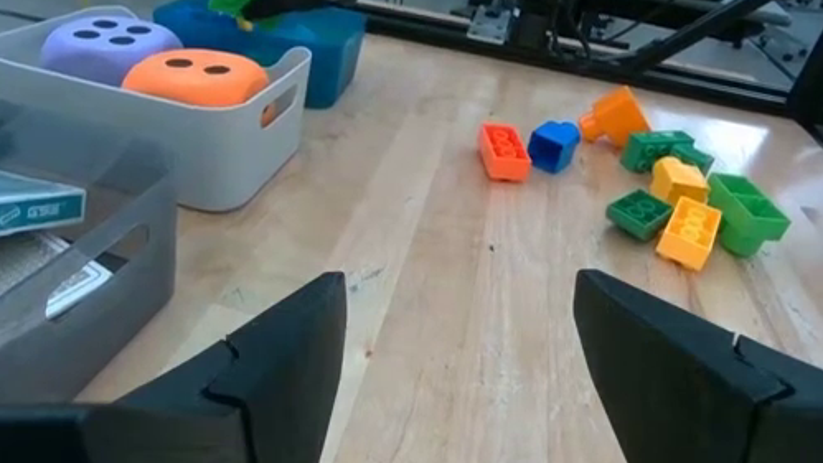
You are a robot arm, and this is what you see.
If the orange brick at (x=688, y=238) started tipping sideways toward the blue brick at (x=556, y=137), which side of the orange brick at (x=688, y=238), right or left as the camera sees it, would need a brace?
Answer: left
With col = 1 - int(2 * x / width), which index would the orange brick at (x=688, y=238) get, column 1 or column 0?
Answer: column 0
